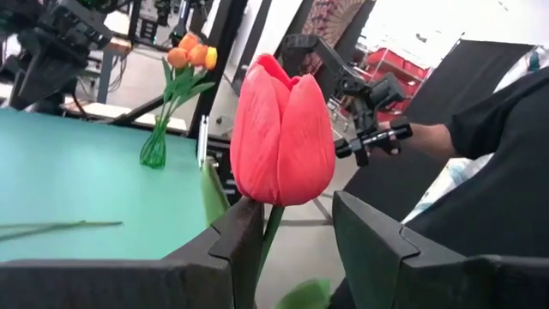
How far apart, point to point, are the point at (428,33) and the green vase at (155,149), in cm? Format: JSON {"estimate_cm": 404.1}
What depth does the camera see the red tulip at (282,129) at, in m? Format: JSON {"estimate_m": 0.096}
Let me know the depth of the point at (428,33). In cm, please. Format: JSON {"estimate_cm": 360.0}
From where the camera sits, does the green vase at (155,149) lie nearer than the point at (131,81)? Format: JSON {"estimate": true}
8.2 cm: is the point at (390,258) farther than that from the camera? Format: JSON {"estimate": false}
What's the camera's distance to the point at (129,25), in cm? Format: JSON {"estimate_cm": 168.7}
